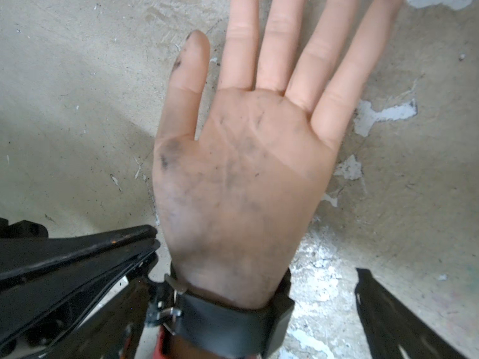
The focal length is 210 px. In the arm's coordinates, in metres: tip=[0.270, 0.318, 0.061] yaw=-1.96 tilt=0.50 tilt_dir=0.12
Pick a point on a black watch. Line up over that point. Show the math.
Black watch: pixel (230, 331)
Spot straight below the gripper: (252, 289)
Error right in the image ≈ -0.009 m
Error up in the image ≈ -0.017 m
Image right, in the arm's axes = (cos(yaw), sin(yaw)) = (cos(-1.96), sin(-1.96)) = (-0.379, -0.925)
Image up, in the arm's axes = (-sin(yaw), cos(yaw)) = (0.925, -0.379)
Move = error right × image right + error up × image up = -0.009 × (-0.379, -0.925) + (-0.017) × (0.925, -0.379) = (-0.012, 0.015) m
New position = tip + move = (0.270, 0.318) + (-0.012, 0.015) = (0.258, 0.333) m
Length of the move = √((-0.012)² + 0.015²) = 0.019 m
Lined up before moving (within 0.02 m)? 0.019 < 0.02, so yes
